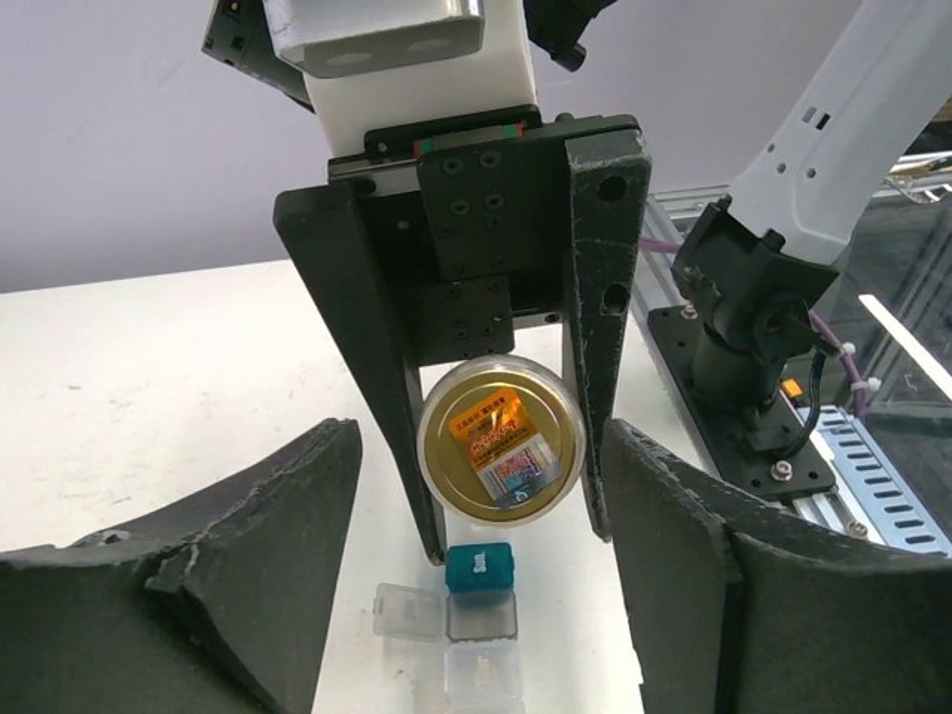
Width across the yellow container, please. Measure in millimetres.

41

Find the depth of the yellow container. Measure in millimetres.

141

